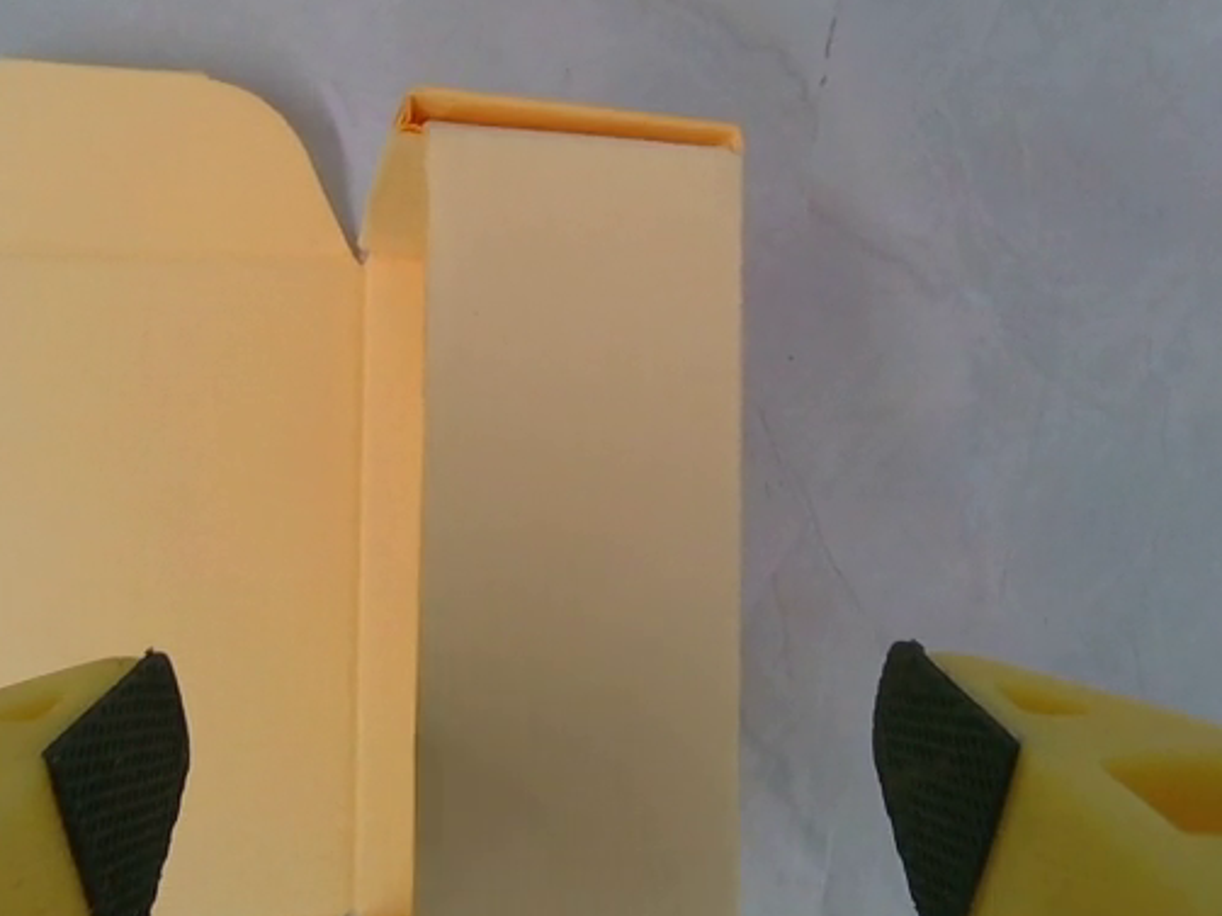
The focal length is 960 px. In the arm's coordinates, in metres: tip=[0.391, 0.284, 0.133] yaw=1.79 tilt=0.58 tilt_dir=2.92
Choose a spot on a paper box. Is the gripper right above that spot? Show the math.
Paper box: at (98, 404)
Where the gripper would land: (501, 675)
Error right in the image ≈ -0.058 m
Error up in the image ≈ 0.030 m
Image right, in the arm's axes = (cos(yaw), sin(yaw)) = (cos(1.79), sin(1.79)) = (-0.217, 0.976)
Image up, in the arm's axes = (-sin(yaw), cos(yaw)) = (-0.976, -0.217)
Move = error right × image right + error up × image up = -0.058 × (-0.217, 0.976) + 0.030 × (-0.976, -0.217) = (-0.017, -0.063) m
Goal = tip + move = (0.391, 0.284) + (-0.017, -0.063) = (0.374, 0.221) m
Length of the move = √((-0.017)² + (-0.063)²) = 0.065 m
Lined up (within 0.02 m)? 0.065 ≥ 0.02, so no
